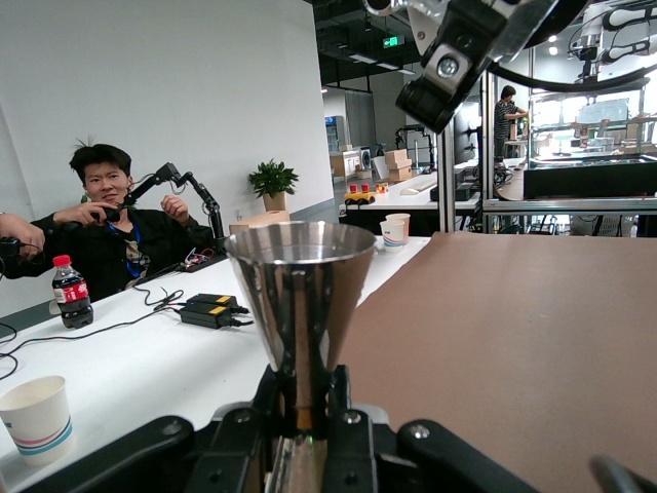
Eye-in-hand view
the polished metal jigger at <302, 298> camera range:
0.106 metres
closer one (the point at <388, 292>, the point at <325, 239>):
The point at <325, 239>
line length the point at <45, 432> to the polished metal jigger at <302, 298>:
0.524 metres
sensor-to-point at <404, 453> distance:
0.108 metres
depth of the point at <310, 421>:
0.132 metres
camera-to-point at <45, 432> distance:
0.462 metres
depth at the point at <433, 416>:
0.467 metres
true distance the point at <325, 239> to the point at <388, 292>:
0.733 metres
